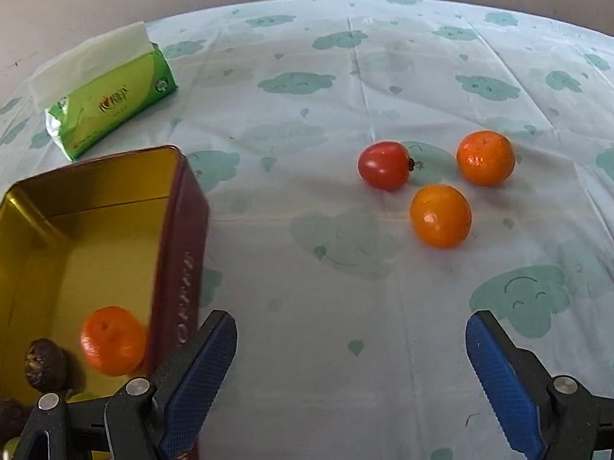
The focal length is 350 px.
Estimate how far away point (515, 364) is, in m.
0.079
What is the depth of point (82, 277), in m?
0.184
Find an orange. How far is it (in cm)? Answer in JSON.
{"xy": [438, 209], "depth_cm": 18.3}
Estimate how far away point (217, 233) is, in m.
0.208
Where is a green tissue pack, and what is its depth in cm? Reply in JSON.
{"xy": [111, 77], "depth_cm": 24.2}
